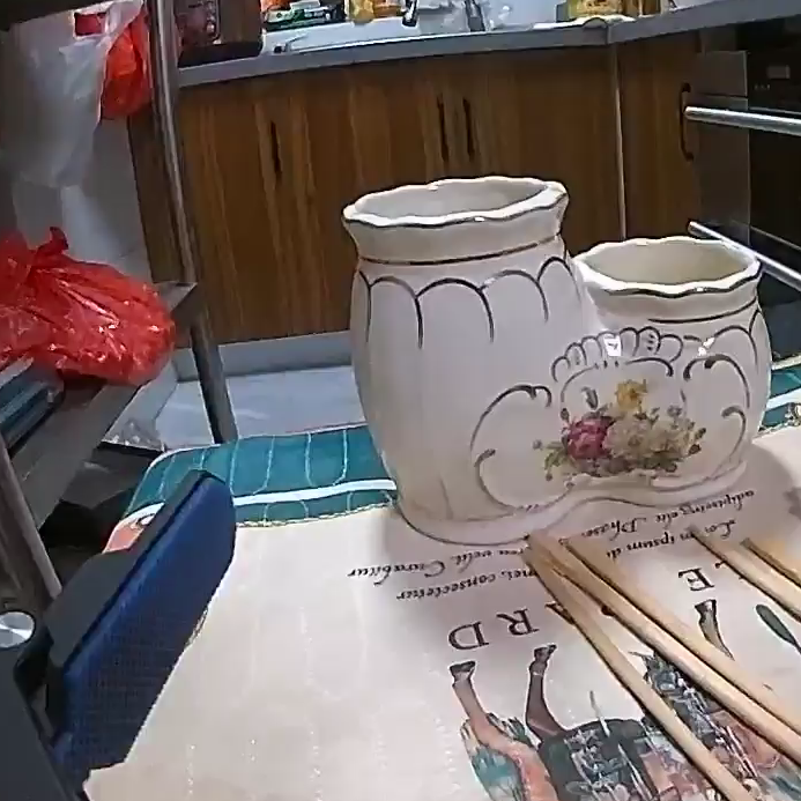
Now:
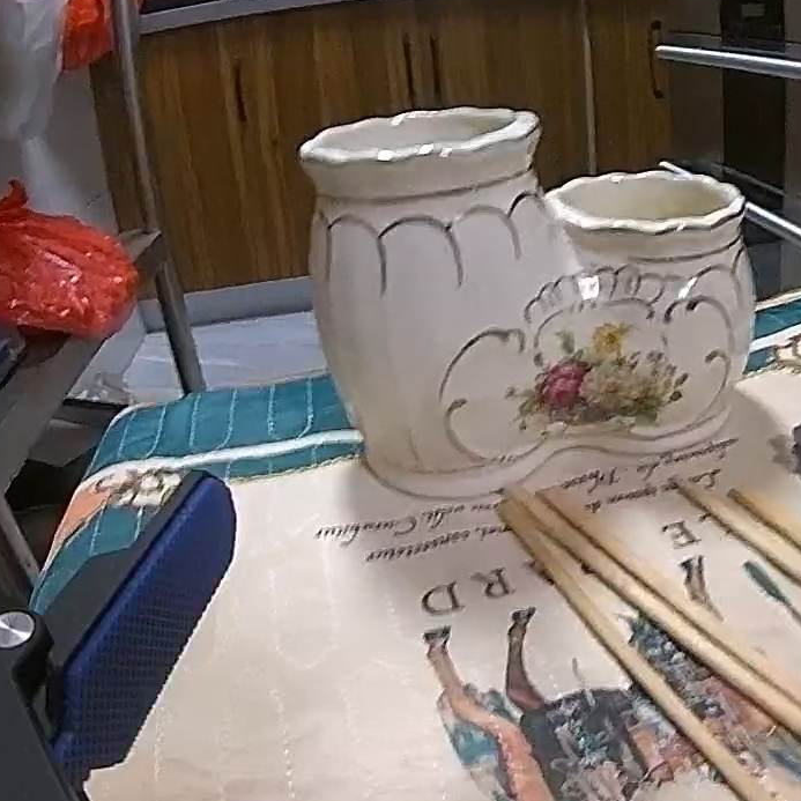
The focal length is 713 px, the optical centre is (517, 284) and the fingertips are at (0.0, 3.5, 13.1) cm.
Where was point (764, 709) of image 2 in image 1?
[770, 740]
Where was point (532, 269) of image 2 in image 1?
[559, 329]
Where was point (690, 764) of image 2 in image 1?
[698, 789]
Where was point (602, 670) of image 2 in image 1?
[617, 702]
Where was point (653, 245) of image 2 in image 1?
[673, 307]
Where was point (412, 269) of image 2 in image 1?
[446, 328]
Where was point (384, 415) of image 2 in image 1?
[417, 464]
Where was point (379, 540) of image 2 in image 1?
[409, 581]
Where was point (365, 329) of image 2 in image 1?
[401, 383]
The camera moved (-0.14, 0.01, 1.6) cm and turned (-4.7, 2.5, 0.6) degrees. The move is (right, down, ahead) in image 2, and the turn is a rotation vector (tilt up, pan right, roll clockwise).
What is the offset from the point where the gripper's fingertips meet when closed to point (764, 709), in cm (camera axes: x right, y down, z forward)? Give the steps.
Same point in image 1: (770, 740)
Lens distortion: too large to triangulate
Depth by eye ≈ 15.9 cm
Right of the camera ≈ 6.7 cm
Down from the camera ≈ 11.5 cm
From the fingertips = (right, down, depth) − fingertips = (6.7, 11.5, 15.9) − (0.0, 3.5, 13.1) = (6.7, 8.0, 2.8) cm
Is that point where the fingertips would close? no
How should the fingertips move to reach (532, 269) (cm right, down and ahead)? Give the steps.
Same point in image 1: (559, 329)
Lens distortion: small
Corrected for the turn = (559, 329) rotated by (4.7, -2.5, -0.6) degrees = (528, 270)
Parallax in x = 528 − 532 = -4 px, too small to triangulate
Depth by eye ≈ 23.7 cm
Right of the camera = (x − centre x) × depth ÷ focal length = (532 − 517) × 23.7 ÷ 713 = 0.5 cm
Down from the camera = (y − centre y) × depth ÷ focal length = (269 − 284) × 23.7 ÷ 713 = -0.5 cm
From the fingertips = (right, down, depth) − fingertips = (0.5, -0.5, 23.7) − (0.0, 3.5, 13.1) = (0.5, -4.0, 10.6) cm
Is that point where the fingertips would close? no
